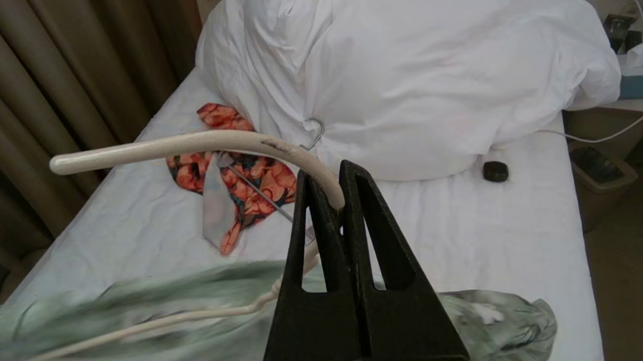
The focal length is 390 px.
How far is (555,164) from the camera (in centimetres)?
98.8

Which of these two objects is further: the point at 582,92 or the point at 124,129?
the point at 124,129

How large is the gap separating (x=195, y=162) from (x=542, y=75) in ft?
2.81

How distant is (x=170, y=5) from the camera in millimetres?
1858

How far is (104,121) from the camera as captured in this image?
5.489ft

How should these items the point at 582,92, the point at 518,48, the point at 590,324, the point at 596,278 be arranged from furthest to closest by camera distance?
the point at 596,278
the point at 582,92
the point at 518,48
the point at 590,324

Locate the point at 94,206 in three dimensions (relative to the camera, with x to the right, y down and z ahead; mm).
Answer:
(-593, 68, 967)

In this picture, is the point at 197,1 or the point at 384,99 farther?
the point at 197,1

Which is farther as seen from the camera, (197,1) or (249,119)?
(197,1)

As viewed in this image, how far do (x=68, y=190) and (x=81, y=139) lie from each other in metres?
0.23

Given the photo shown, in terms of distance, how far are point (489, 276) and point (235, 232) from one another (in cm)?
55.8

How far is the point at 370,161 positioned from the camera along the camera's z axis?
914mm

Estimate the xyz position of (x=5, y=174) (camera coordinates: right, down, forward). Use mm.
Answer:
(-1273, -23, 1473)

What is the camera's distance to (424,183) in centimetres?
95.8

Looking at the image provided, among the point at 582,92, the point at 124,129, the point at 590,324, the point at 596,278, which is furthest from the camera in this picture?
the point at 124,129

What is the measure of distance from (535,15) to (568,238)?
50.4cm

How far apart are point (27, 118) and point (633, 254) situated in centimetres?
230.9

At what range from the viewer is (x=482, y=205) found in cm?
90.4

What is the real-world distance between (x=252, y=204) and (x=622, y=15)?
1421mm

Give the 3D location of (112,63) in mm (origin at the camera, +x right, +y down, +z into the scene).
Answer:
(-938, -525, 1676)

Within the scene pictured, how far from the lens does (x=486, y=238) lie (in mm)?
847

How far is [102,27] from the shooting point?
5.376ft

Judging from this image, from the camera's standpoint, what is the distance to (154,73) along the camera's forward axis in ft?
6.13
